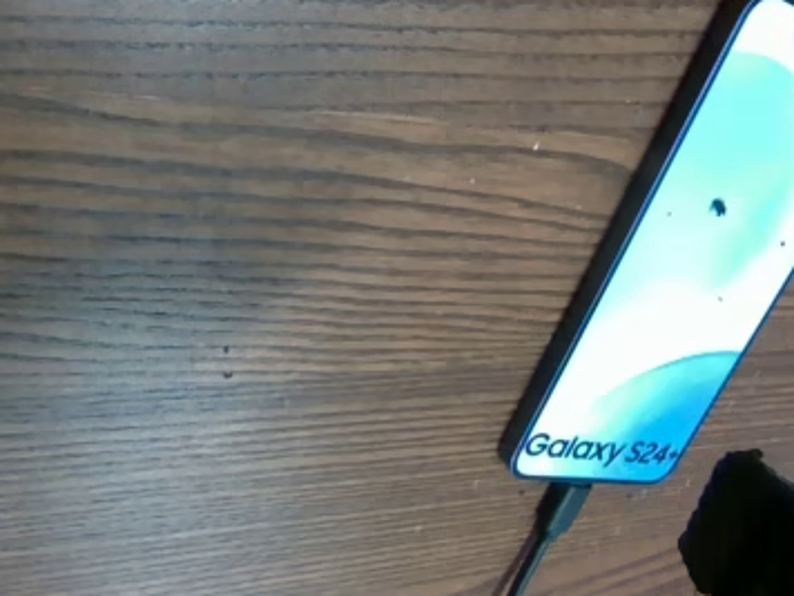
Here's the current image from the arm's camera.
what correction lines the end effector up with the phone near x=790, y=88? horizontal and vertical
You'd go 13 centimeters right and 2 centimeters up.
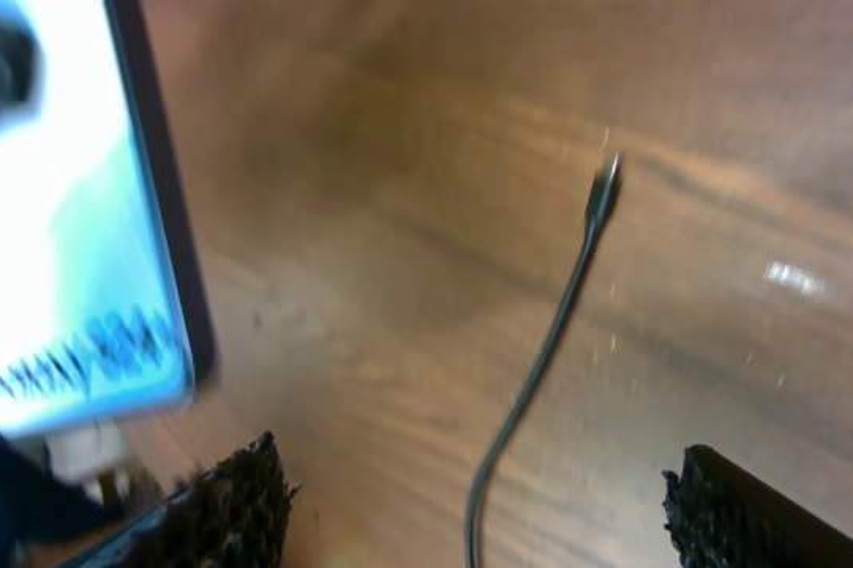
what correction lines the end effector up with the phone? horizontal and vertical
You'd go 8 centimeters left and 2 centimeters up.
